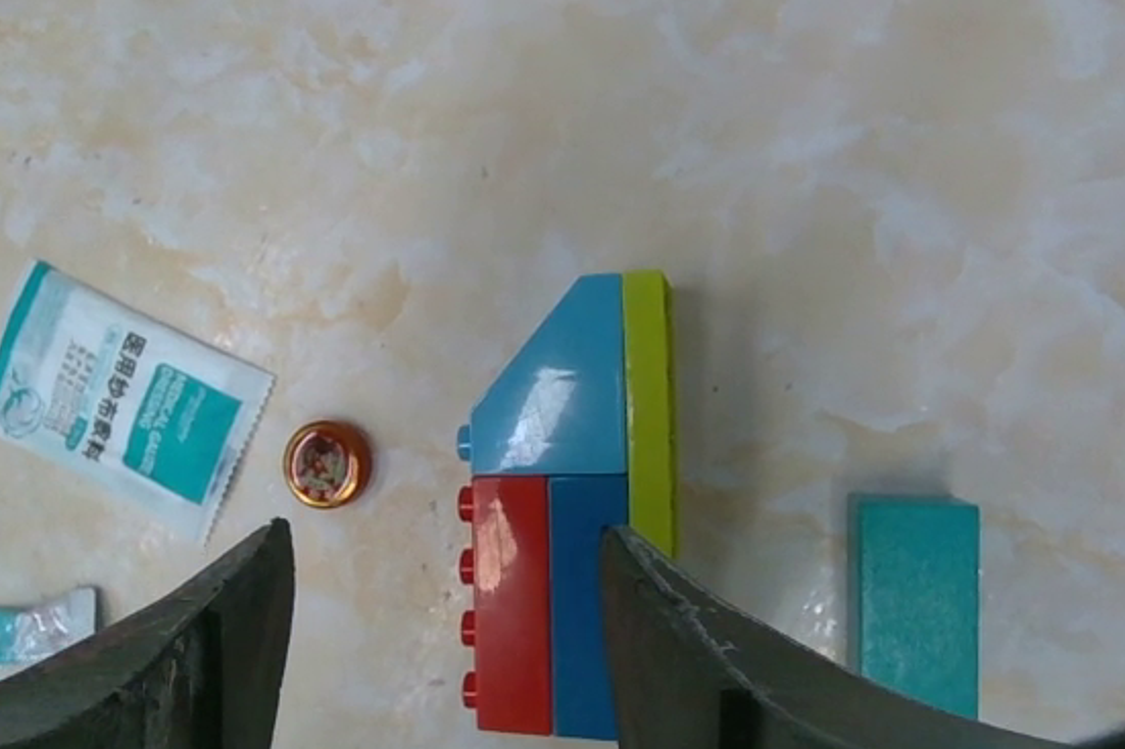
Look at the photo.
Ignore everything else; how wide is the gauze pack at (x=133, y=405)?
approximately 5.6 cm

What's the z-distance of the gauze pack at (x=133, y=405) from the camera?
approximately 28.2 cm

